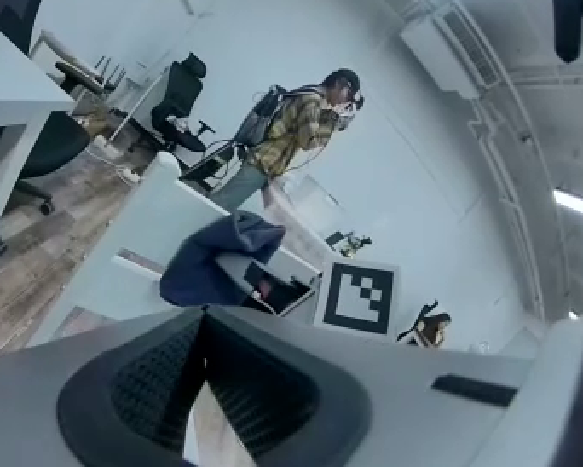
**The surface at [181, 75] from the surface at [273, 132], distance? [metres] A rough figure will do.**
distance from the surface at [181, 75] to the surface at [273, 132] is roughly 1.37 metres

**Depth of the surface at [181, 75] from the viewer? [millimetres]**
From where the picture was taken, the surface at [181, 75] is about 2003 millimetres away.

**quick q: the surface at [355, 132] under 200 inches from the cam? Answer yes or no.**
yes

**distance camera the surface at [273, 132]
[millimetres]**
The distance from the camera to the surface at [273, 132] is 1499 millimetres.

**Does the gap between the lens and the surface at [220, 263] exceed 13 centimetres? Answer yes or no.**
yes

